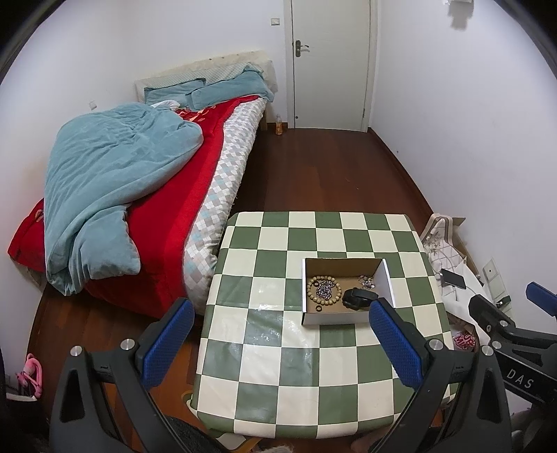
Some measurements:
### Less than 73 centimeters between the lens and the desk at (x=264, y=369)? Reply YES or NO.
YES

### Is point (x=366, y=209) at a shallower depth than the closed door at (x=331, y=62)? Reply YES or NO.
YES

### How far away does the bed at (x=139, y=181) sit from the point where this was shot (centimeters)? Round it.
The camera is 57 centimeters from the bed at (x=139, y=181).

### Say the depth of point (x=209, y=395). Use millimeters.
Its depth is about 309 millimeters.

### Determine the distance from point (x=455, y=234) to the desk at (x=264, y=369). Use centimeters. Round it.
They're about 108 centimeters apart.

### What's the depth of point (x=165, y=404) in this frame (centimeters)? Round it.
59 centimeters or so.

